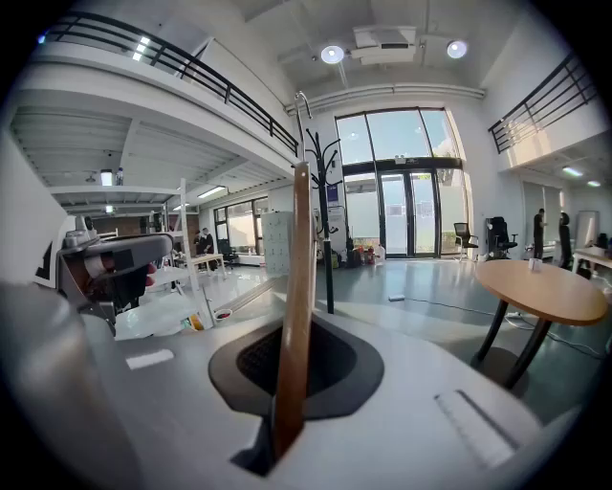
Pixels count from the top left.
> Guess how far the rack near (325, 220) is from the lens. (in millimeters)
about 939 millimeters
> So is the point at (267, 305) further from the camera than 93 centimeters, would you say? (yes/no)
yes
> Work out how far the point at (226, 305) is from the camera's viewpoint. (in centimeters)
about 216.7 centimeters
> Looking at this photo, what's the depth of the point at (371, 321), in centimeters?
about 137.2 centimeters
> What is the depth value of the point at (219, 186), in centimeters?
about 301.8 centimeters
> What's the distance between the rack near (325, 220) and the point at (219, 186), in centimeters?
about 320.7 centimeters
